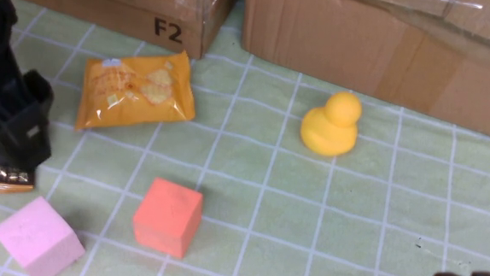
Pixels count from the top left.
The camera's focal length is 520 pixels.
true width of the yellow duck ... 4.3 centimeters
the orange pack @ (129, 91) overall length ... 8.4 centimeters
breadth of the orange pack @ (129, 91) ... 5.6 centimeters
Euclidean distance the yellow duck @ (328, 126) to the orange pack @ (129, 91) ... 15.8 centimeters
estimated depth of the yellow duck ... 41.1 centimeters
